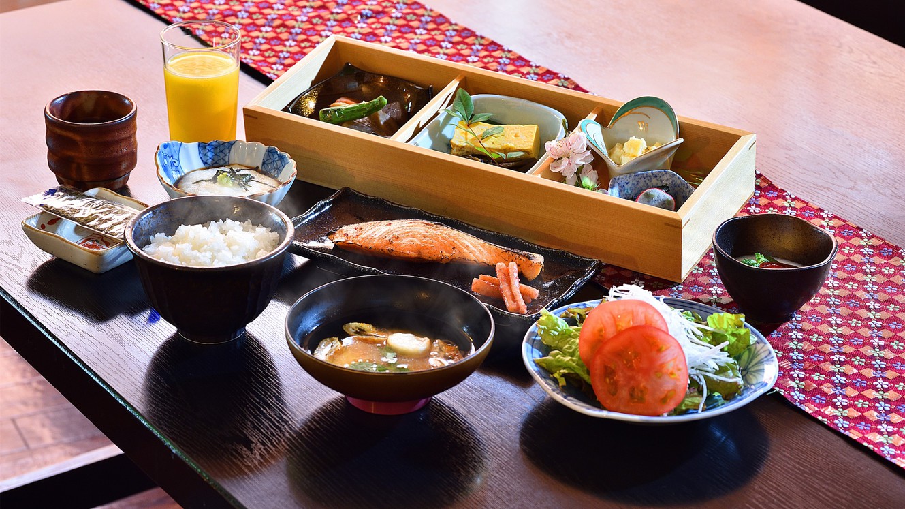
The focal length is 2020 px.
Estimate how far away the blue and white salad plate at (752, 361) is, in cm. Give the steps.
Edge pixels: (522, 363), (777, 357)
True span ≈ 18.7 cm
Span in the image = √((777 − 522)² + (363 − 357)²) = 255 px
Depth = focal length × true span ÷ span in the image = 2020 × 18.7 ÷ 255 = 148.1 cm
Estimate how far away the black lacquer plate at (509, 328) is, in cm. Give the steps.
Edge pixels: (292, 218), (569, 299)
True span ≈ 23.4 cm
Span in the image = √((569 − 292)² + (299 − 218)²) = 289 px
Depth = focal length × true span ÷ span in the image = 2020 × 23.4 ÷ 289 = 163.6 cm
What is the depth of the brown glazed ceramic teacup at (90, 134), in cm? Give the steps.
Edge pixels: (87, 89), (87, 189)
True span ≈ 8.5 cm
Span in the image = 189 − 89 = 100 px
Depth = focal length × true span ÷ span in the image = 2020 × 8.5 ÷ 100 = 171.7 cm
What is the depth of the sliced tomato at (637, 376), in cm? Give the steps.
Edge pixels: (588, 367), (687, 367)
True span ≈ 7.1 cm
Span in the image = 687 − 588 = 99 px
Depth = focal length × true span ÷ span in the image = 2020 × 7.1 ÷ 99 = 144.9 cm
